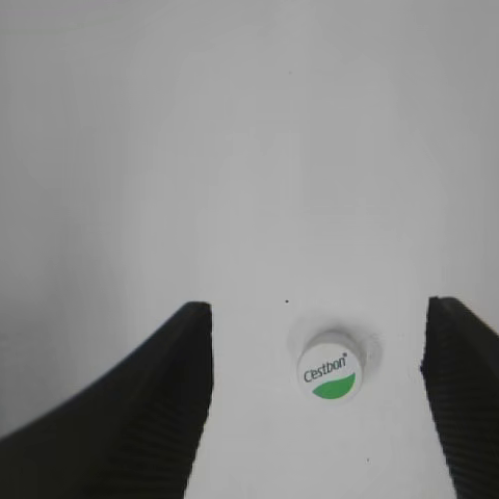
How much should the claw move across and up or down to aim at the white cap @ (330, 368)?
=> 0.6 centimetres to the right; 8.2 centimetres down.
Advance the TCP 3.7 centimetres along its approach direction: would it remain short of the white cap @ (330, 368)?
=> Yes.
